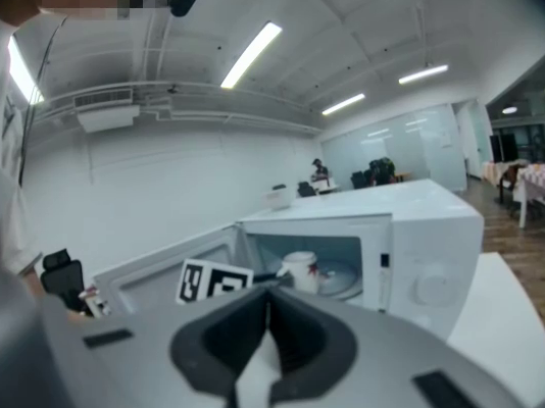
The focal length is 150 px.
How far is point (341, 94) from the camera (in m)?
3.864
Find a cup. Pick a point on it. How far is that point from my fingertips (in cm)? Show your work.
Where the fingertips would meet: pixel (258, 284), depth ≈ 10.7 cm
Cup: pixel (301, 267), depth ≈ 28.9 cm
Ahead = object depth − fingertip depth = 28.9 − 10.7 = 18.2 cm
Right of the fingertips ≈ 7.3 cm
Down from the fingertips ≈ 5.6 cm
Distance = √(ahead² + right² + down²) = √(18.2² + 7.3² + 5.6²) = 20.4 cm
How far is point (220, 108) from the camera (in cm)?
299.5
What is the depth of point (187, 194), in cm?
283.1
